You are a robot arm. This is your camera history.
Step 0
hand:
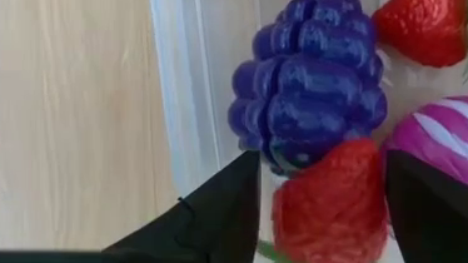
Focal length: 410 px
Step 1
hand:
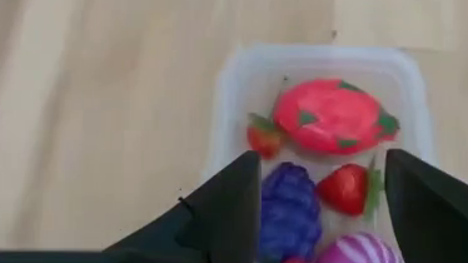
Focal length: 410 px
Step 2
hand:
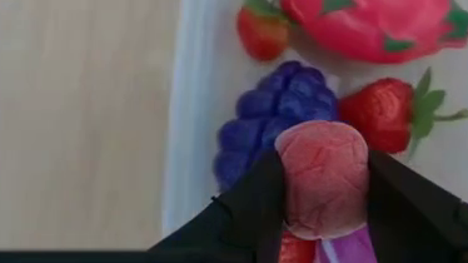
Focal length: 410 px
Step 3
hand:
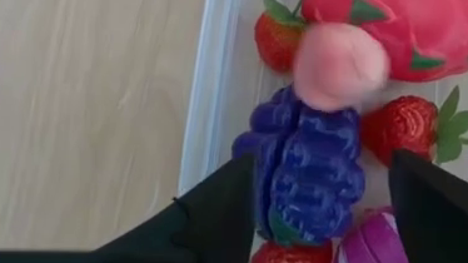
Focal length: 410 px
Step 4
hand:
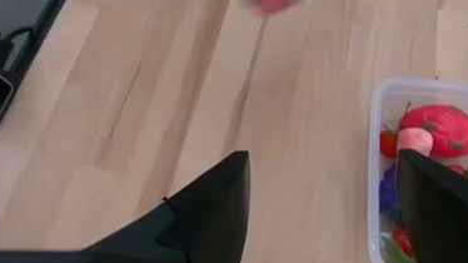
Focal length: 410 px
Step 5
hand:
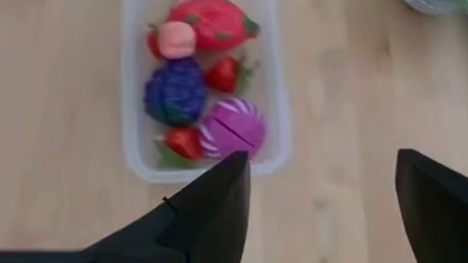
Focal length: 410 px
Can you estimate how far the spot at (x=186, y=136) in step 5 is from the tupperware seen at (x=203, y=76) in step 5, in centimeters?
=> 5.0 centimeters
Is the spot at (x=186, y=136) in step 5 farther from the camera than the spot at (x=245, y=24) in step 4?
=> no
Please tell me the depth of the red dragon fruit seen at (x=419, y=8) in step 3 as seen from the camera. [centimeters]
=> 12.8 centimeters
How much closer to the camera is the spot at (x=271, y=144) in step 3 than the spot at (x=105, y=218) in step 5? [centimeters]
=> 19.6 centimeters
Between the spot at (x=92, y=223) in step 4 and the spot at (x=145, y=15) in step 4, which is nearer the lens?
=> the spot at (x=92, y=223) in step 4
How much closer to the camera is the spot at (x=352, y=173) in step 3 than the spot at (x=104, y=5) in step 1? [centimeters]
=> 17.3 centimeters
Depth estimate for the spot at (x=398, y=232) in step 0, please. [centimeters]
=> 9.4 centimeters
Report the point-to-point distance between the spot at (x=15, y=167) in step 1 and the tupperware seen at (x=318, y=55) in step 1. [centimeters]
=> 21.0 centimeters
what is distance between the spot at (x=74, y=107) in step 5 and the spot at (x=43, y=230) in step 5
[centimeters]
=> 9.5 centimeters
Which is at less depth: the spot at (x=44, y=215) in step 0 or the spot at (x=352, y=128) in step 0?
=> the spot at (x=352, y=128) in step 0
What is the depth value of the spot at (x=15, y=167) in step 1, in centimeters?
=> 28.7 centimeters
